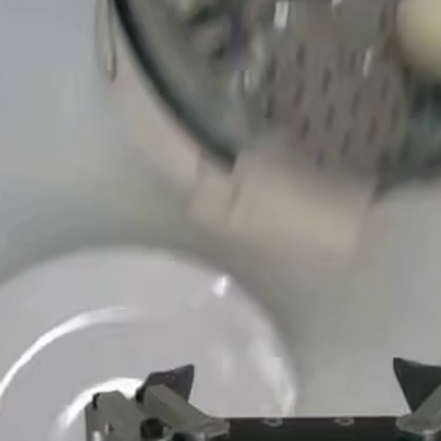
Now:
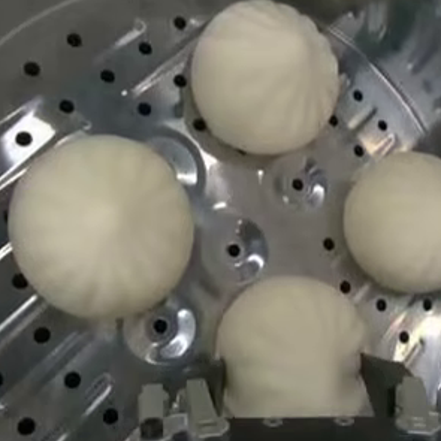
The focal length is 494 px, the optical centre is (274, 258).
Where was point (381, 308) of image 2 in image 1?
[405, 94]
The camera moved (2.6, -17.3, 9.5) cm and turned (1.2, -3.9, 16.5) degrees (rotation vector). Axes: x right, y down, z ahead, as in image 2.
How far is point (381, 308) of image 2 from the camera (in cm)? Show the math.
In image 1: (405, 94)
Lens distortion: small
With the camera's turn undone = (405, 94) rotated by (-1.2, 3.9, -16.5) degrees = (389, 67)
Parallax in y = 67 - 308 = -241 px
Pixels from centre = 67 - 258 = -191 px
Depth = (focal length * move down - pixels from centre * move ahead) / parallax = (494 * (-17.3) - (-191) * 9.5) / (-241) = (-8546.2 - (-1814.5)) / (-241) = -6731.7 / (-241) = 27.9 cm
